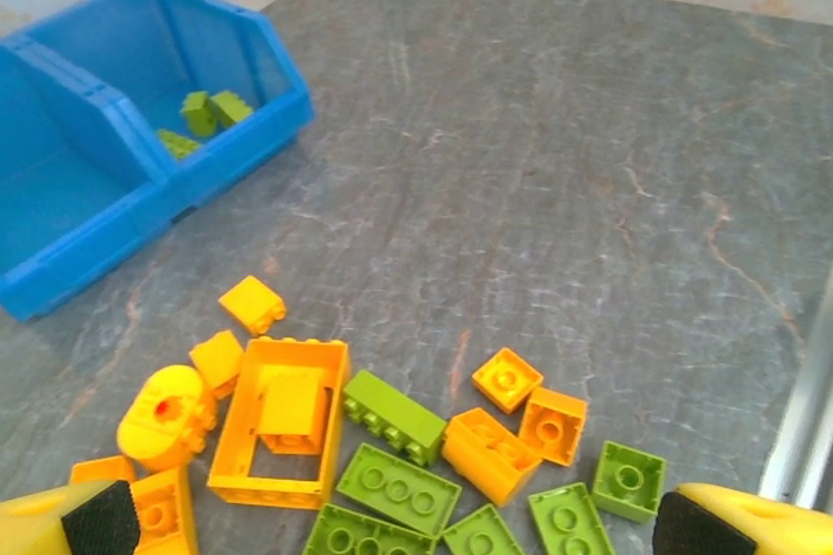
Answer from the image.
Query: Is the orange brick at (554, 416) to the gripper's left or to its right?
Result: right
Query: how far ahead along the gripper direction is the orange brick at (554, 416)
Result: 18.3 cm
